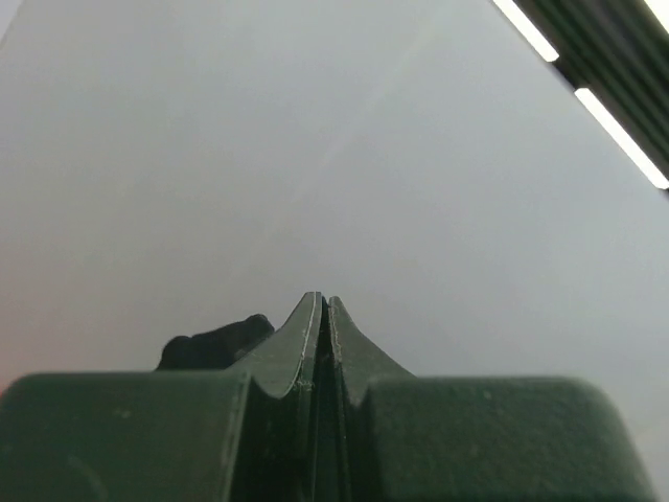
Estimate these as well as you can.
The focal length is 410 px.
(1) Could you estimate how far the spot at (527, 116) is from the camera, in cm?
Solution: About 57.7 centimeters.
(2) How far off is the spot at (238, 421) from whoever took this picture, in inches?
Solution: About 1.3 inches.
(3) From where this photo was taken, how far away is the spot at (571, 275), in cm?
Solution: About 67.1 centimeters.
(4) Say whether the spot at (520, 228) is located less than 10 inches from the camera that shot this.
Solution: Nope.
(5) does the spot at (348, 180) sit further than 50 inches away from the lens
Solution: Nope.
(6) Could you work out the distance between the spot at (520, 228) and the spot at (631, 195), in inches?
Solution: About 7.1 inches.
